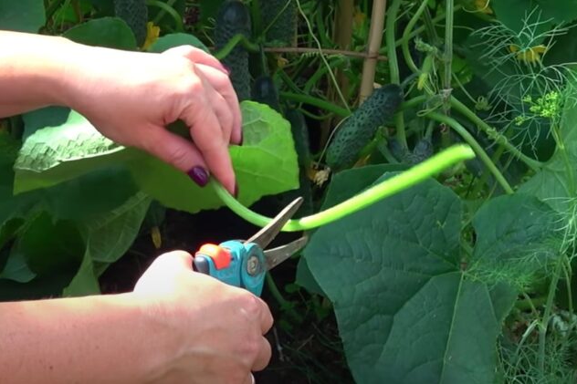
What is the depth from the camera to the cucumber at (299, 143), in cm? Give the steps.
Edges: (290, 107), (308, 171)
Real span across the view ~ 10.1 cm
Span in pixels = sqrt((308 - 290)**2 + (171 - 107)**2) = 66 px
Focal length ~ 940 px
Depth = focal length * real span / span in pixels = 940 * 10.1 / 66 = 143.8 cm
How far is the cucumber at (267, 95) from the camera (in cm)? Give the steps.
Edges: (259, 76), (279, 111)
Real span across the view ~ 5.6 cm
Span in pixels = sqrt((279 - 259)**2 + (111 - 76)**2) = 40 px
Depth = focal length * real span / span in pixels = 940 * 5.6 / 40 = 131.6 cm
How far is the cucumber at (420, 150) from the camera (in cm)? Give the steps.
Edges: (430, 139), (408, 162)
Real span across the view ~ 4.2 cm
Span in pixels = sqrt((430 - 408)**2 + (162 - 139)**2) = 32 px
Depth = focal length * real span / span in pixels = 940 * 4.2 / 32 = 123.4 cm
